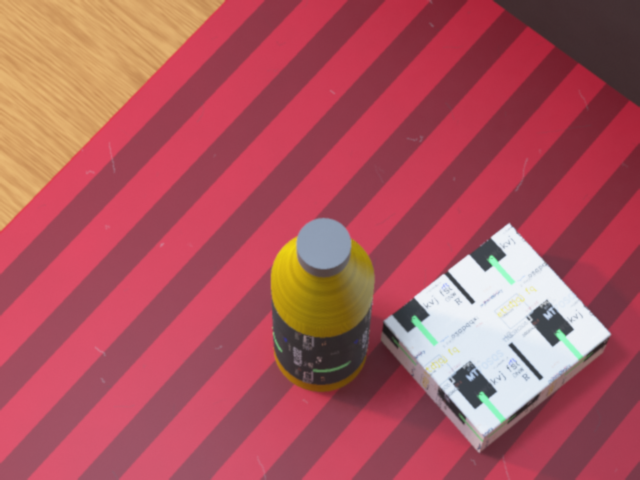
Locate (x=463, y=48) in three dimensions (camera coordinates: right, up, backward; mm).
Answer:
(97, 130, -1304)

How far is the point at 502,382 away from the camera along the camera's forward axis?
117.8 cm

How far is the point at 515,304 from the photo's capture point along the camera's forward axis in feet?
3.927

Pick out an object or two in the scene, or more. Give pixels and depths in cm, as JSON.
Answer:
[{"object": "box", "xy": [494, 337], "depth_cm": 118.9}]

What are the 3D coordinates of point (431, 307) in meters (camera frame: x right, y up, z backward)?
(0.069, -0.042, -1.196)

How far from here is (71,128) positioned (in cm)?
218.1

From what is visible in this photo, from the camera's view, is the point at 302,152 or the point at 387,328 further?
the point at 302,152

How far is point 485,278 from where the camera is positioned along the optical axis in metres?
1.203

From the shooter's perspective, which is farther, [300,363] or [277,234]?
[277,234]

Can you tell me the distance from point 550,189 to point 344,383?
0.192m

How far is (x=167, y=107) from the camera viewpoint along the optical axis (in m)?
1.286

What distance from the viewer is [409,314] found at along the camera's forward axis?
119.4 cm

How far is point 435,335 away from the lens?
1189 millimetres

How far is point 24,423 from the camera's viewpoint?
1.205 meters

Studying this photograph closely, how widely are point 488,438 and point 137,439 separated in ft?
0.715

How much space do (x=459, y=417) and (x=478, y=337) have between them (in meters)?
0.051

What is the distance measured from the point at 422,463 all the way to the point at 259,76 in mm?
287
